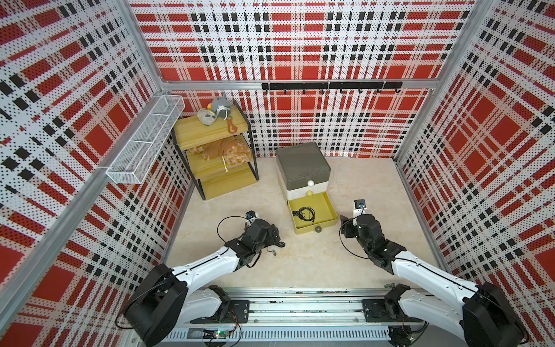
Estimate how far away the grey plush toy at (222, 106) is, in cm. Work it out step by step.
Real size ≈ 9.0 cm
Edge pixels: (216, 97), (228, 115)
Apparent size = √((228 − 216)² + (115 − 97)²) = 22 px
Focal length ≈ 210 px
Distance = focal length × real size / apparent size = 210 × 9.0 / 22 = 85.9 cm
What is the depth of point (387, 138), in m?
1.173
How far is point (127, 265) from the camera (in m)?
0.733
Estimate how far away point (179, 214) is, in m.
1.063
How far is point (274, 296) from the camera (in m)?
0.792
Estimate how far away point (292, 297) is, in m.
0.791
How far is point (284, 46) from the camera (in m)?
0.811
